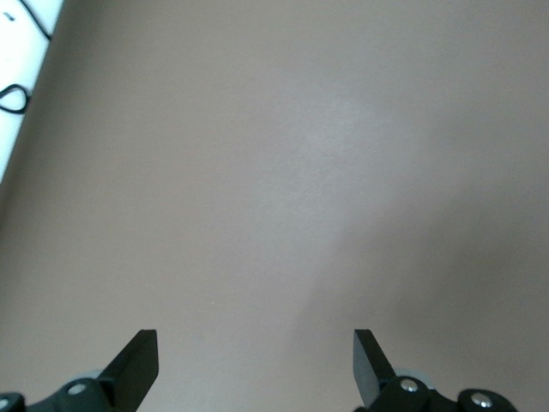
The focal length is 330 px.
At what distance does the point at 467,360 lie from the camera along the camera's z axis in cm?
31.2

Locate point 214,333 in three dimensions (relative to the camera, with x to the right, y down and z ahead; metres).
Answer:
(-0.072, 0.142, 0.380)

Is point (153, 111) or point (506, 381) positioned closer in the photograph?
point (506, 381)

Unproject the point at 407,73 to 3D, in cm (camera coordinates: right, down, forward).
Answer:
(12.5, -13.0, 31.6)

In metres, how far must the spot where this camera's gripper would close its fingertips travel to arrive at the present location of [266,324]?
0.21

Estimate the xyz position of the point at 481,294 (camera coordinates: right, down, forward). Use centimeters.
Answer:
(19.0, 7.9, 30.7)

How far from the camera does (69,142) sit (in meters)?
0.42

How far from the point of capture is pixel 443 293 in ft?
1.03

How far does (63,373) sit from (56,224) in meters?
0.20

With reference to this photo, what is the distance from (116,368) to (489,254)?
1.033 feet

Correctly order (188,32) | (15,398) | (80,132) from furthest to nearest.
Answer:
(80,132) → (188,32) → (15,398)

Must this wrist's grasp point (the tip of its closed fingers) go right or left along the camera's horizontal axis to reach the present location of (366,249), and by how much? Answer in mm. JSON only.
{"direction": "right", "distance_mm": 100}

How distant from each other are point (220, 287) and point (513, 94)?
34.4 cm

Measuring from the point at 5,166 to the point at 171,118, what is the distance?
0.859 feet

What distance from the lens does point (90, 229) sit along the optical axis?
419 mm

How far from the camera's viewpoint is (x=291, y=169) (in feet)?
1.15

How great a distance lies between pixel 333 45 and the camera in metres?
0.33

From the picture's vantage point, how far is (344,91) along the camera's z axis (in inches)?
13.06

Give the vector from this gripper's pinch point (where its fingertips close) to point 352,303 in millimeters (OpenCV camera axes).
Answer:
(88, 33, 174)

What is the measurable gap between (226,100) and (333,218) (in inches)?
6.78

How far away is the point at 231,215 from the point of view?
36.9cm

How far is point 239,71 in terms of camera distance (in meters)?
0.36

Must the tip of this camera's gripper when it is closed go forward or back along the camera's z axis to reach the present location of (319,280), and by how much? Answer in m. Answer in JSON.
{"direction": "forward", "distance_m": 0.182}

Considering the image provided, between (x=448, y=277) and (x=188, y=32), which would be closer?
(x=448, y=277)

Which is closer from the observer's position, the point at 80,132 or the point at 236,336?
the point at 236,336

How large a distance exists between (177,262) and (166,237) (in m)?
0.03

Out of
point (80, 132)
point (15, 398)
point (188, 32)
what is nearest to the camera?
point (15, 398)
